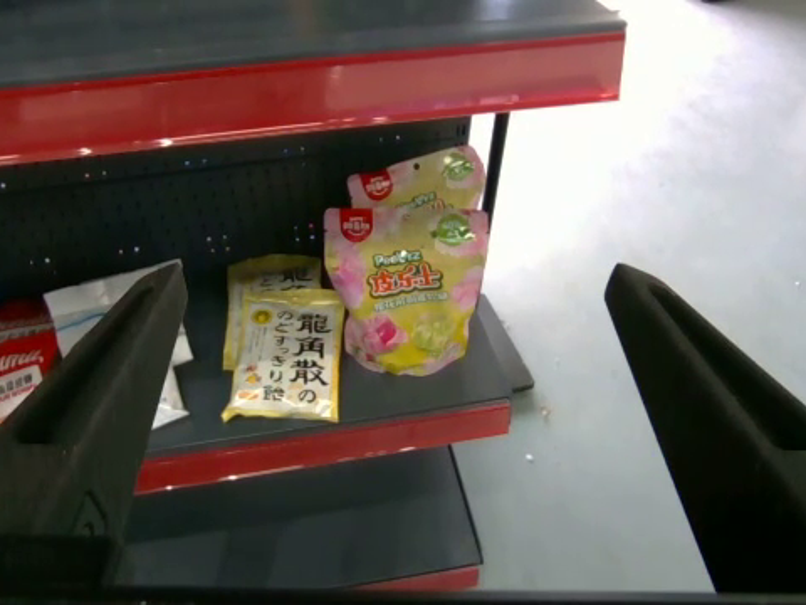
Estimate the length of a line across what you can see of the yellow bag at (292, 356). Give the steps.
Physical span: about 12.0 cm
Opposite edges: (240, 353), (339, 359)
Apparent span = sqrt((339 - 240)^2 + (359 - 353)^2) = 99 px
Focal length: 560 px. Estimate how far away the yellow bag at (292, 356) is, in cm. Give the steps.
Distance from the camera = focal length * physical span / apparent span = 560 * 12.0 / 99 = 67.9 cm
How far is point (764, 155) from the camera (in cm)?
185.3
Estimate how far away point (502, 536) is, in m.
1.055
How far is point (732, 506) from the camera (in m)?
0.084
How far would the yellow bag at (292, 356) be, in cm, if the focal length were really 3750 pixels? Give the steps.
Distance from the camera = focal length * physical span / apparent span = 3750 * 12.0 / 99 = 454.5 cm
